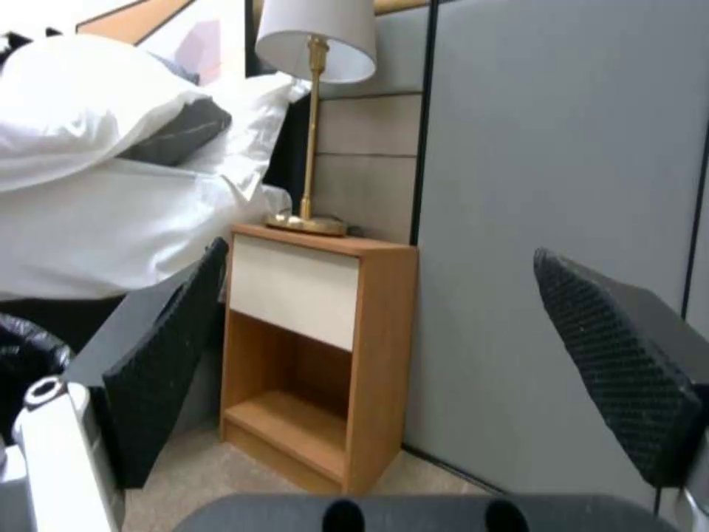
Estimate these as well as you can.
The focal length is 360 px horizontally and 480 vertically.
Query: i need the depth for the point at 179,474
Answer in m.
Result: 0.768
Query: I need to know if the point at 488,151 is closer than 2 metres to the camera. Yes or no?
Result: yes
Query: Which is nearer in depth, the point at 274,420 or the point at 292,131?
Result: point at 274,420
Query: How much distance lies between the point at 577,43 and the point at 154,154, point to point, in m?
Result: 0.954
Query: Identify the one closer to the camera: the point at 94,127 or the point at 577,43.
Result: point at 94,127
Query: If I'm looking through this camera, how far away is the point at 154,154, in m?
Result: 0.821
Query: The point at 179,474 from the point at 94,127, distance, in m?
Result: 0.546
